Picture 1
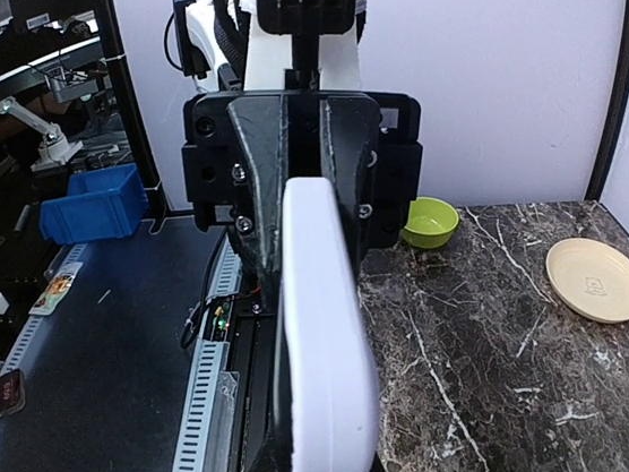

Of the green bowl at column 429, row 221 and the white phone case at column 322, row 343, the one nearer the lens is the white phone case.
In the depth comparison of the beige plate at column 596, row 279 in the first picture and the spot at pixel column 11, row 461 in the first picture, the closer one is the spot at pixel column 11, row 461 in the first picture.
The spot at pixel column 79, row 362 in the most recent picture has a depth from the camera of 50.6 centimetres.
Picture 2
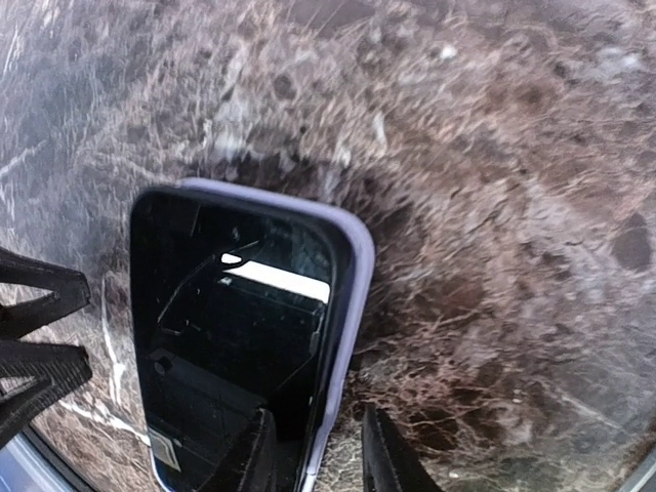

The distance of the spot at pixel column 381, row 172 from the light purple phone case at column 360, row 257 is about 2.7 centimetres.
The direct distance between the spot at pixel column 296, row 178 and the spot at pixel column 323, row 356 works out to 5.3 centimetres.
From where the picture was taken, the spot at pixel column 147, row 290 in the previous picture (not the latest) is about 62.7 centimetres away.
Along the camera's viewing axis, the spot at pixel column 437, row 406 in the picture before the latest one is 42.6 centimetres out.
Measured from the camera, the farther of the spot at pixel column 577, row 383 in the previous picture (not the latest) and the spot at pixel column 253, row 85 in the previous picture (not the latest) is the spot at pixel column 577, row 383 in the previous picture (not the latest).
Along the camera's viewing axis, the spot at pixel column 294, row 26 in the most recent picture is 10.1 centimetres out.
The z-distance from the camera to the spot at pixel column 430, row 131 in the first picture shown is 71.6 centimetres.
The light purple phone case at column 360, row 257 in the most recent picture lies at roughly 8.7 centimetres from the camera.
